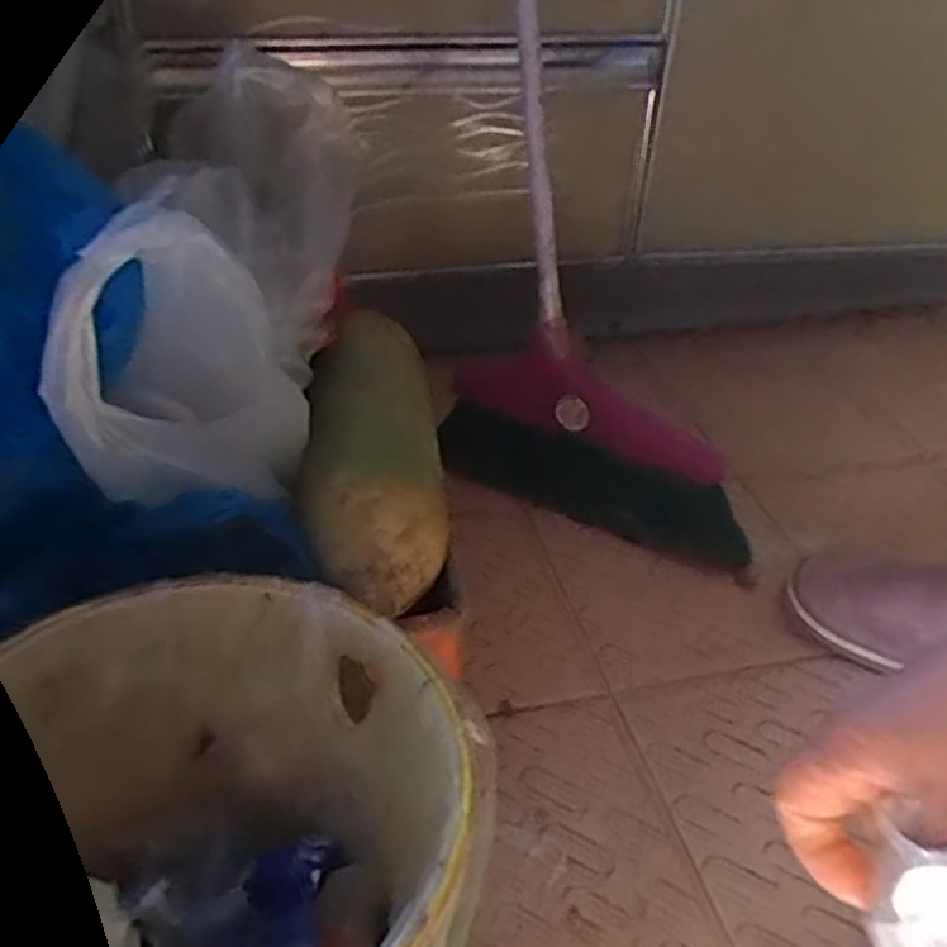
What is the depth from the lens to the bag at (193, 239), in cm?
41.1
